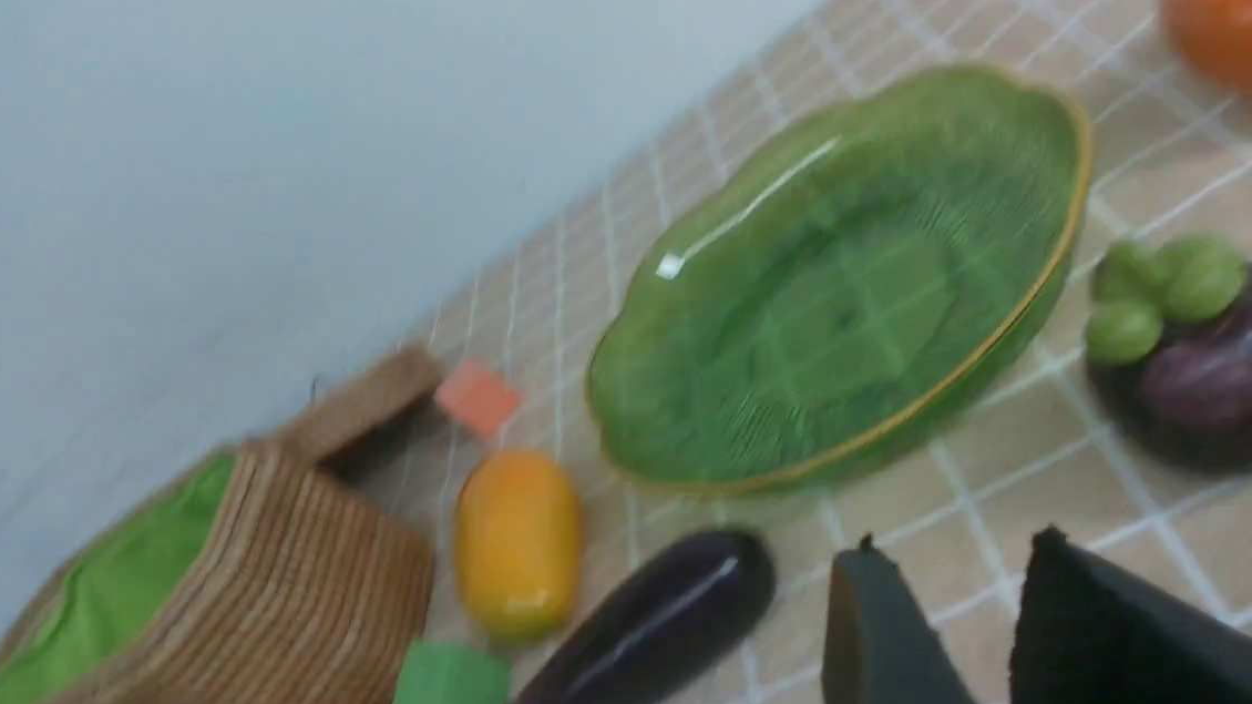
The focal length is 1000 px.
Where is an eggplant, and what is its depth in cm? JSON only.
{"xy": [643, 630], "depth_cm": 36.3}
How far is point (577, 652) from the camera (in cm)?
37.4
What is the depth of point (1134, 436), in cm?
31.7
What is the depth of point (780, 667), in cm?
35.7
